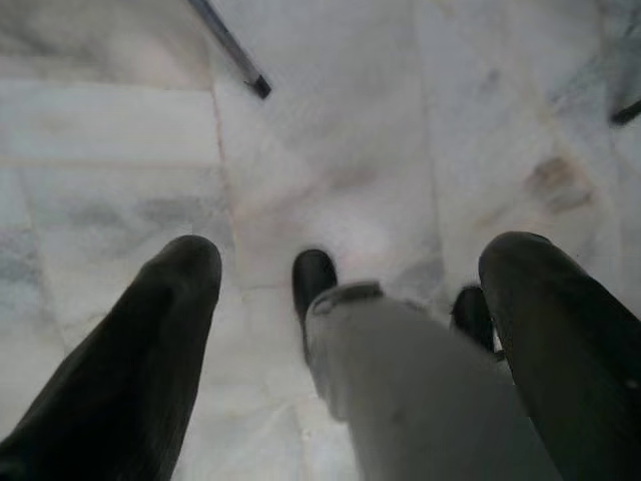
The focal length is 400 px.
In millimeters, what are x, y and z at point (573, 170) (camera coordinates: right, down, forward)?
(396, -116, 634)

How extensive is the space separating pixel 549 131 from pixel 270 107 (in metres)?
0.433

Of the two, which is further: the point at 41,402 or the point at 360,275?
the point at 360,275

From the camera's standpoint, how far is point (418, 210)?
61.2cm

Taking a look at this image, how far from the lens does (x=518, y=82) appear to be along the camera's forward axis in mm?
617

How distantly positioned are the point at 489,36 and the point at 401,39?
0.454 ft

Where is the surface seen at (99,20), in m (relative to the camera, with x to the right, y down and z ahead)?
(-0.308, -0.307, 0.545)

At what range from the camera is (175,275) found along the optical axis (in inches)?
3.08

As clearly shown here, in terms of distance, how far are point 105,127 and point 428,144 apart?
0.465 m

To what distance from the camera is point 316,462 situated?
61.1 centimetres

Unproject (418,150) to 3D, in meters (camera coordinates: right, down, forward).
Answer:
(0.143, -0.140, 0.607)

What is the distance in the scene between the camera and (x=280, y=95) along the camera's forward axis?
57.9cm

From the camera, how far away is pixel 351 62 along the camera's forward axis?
0.588m

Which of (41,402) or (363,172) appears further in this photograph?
(363,172)

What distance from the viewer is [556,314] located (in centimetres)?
7.3

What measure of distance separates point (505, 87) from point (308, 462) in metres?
0.648

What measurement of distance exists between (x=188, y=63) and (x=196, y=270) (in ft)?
1.840

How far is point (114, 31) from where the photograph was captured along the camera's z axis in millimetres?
547

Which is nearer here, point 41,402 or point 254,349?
point 41,402

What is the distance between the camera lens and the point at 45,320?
1.834 ft

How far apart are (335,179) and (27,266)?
45.0 centimetres
